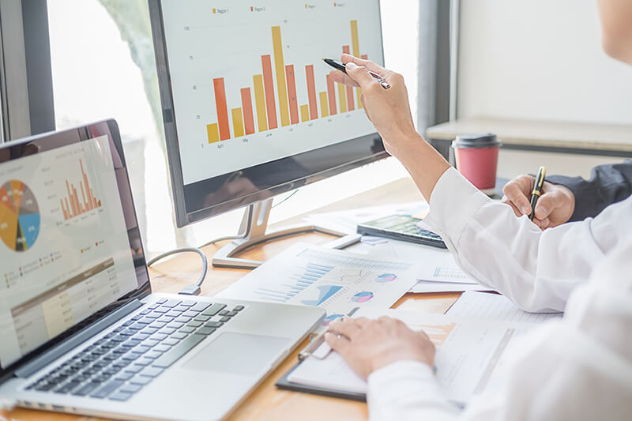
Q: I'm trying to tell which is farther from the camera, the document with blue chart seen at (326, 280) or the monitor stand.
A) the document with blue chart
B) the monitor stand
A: B) the monitor stand
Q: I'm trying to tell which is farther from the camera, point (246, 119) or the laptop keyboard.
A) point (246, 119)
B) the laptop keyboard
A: A) point (246, 119)
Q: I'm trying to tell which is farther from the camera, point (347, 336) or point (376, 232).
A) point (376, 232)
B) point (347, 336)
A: A) point (376, 232)
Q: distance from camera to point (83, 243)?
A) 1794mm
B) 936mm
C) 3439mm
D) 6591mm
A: B) 936mm
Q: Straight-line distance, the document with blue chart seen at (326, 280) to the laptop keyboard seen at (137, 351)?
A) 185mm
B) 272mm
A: B) 272mm
